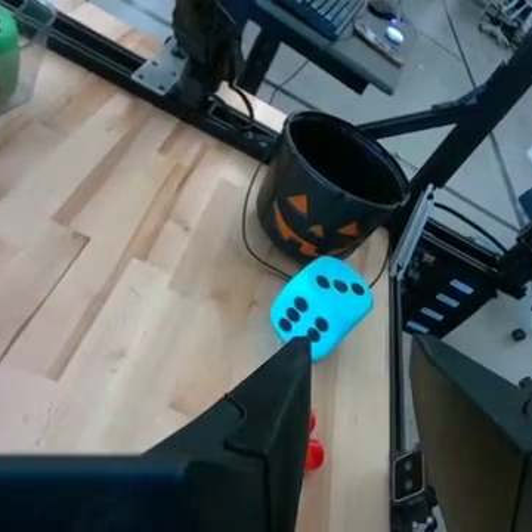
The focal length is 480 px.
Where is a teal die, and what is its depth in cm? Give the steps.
Pixel: (322, 303)
Opposite edges: (287, 340), (353, 271)
Apparent size = √((353 − 287)² + (340 − 271)²) = 95 px
Real size ≈ 10.4 cm
Depth = focal length × real size ÷ apparent size = 480 × 10.4 ÷ 95 = 52.5 cm
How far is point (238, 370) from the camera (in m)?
0.470
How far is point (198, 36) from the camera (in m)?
0.596
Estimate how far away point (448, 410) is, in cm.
8.3
